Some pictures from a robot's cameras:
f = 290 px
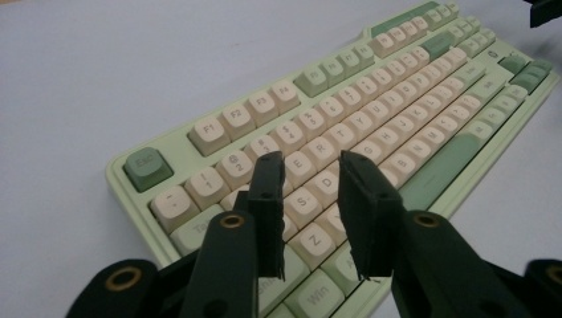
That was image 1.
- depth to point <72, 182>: 18 centimetres.
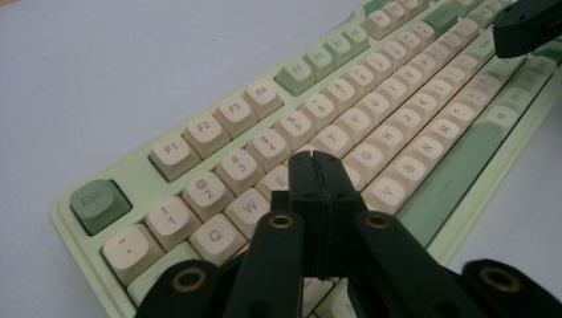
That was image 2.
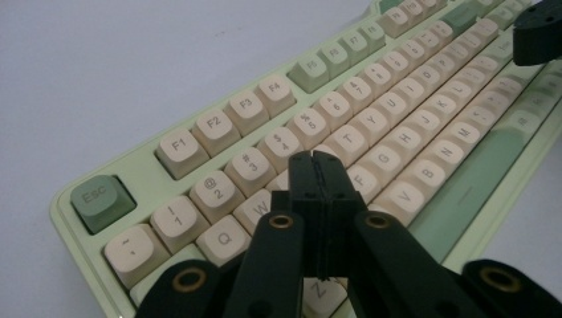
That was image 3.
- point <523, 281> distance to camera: 5 centimetres.
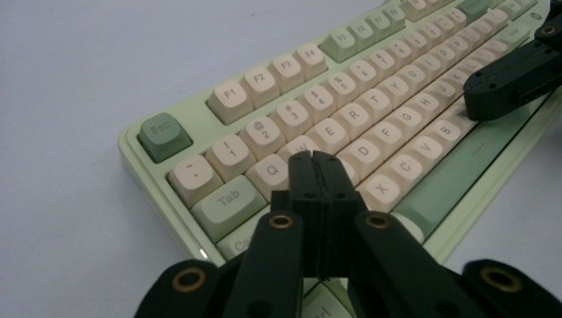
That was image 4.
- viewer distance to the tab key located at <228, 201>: 12 centimetres.
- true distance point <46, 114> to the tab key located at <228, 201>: 15 centimetres.
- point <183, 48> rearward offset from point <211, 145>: 9 centimetres.
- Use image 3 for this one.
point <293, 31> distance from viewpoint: 25 centimetres.
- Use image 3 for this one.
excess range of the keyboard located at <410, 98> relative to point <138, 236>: 6 centimetres.
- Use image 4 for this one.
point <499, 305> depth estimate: 5 centimetres.
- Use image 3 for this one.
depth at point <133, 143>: 17 centimetres.
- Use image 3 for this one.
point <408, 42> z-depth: 19 centimetres.
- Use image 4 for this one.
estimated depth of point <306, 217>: 8 centimetres.
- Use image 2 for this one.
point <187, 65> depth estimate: 23 centimetres.
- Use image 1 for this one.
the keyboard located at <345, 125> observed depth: 18 centimetres.
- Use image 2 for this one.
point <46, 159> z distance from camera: 17 centimetres.
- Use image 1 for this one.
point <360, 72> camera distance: 23 centimetres.
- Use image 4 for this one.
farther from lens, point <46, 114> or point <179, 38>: Point <179, 38>.
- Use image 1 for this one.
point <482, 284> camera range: 5 centimetres.
